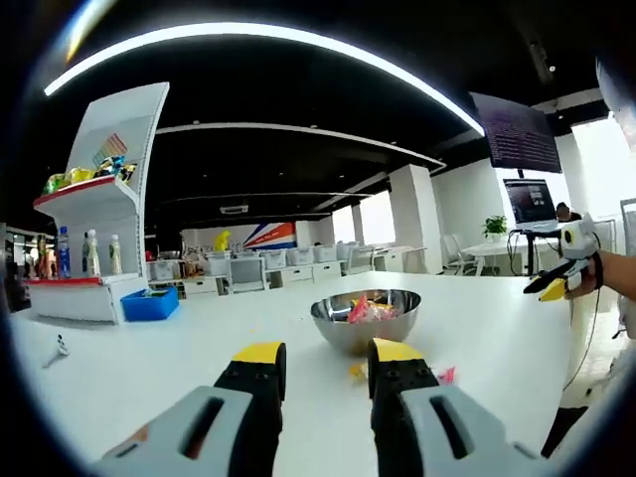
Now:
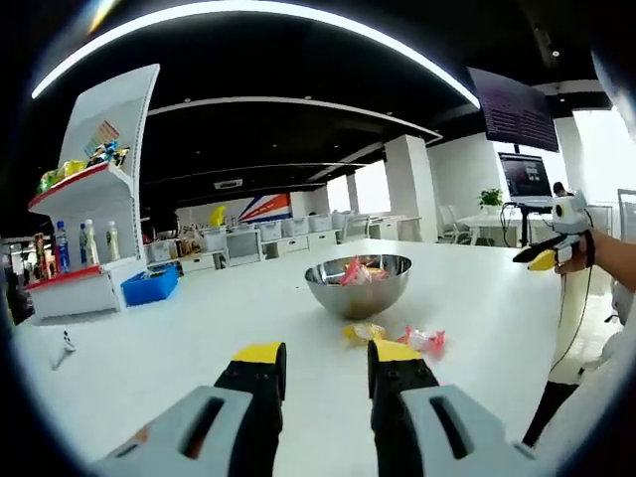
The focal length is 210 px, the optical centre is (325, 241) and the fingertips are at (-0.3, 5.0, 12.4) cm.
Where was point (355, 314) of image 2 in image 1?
[362, 351]
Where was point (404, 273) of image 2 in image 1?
[414, 310]
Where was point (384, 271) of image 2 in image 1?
[392, 308]
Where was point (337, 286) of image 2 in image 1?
[344, 323]
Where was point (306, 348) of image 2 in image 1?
[310, 381]
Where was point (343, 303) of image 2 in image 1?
[349, 340]
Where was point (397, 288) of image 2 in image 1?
[407, 326]
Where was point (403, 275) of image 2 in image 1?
[413, 312]
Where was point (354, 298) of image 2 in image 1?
[361, 336]
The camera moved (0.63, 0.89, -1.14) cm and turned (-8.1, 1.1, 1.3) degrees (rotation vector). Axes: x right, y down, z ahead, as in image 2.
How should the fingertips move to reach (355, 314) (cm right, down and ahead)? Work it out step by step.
Same point in image 1: (362, 351)
Lens distortion: too large to triangulate
Estimated depth ~ 32.4 cm
Right of the camera ~ 4.8 cm
Down from the camera ~ 11.8 cm
From the fingertips = (right, down, depth) - fingertips = (4.8, 11.8, 32.4) - (-0.3, 5.0, 12.4) = (5.1, 6.8, 20.0) cm
If I closed now, would that point be between the fingertips? no
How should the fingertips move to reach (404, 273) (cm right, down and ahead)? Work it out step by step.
Same point in image 1: (414, 310)
Lens distortion: small
With the camera's turn undone = (414, 310) rotated by (8.1, -1.1, -1.3) degrees = (407, 276)
Shift in x = 407 - 404 = 3 px, too small to triangulate
Estimated depth ~ 30.6 cm
Right of the camera ~ 12.3 cm
Down from the camera ~ 4.9 cm
From the fingertips = (right, down, depth) - fingertips = (12.3, 4.9, 30.6) - (-0.3, 5.0, 12.4) = (12.6, -0.1, 18.2) cm
If I closed now, would that point be between the fingertips? no
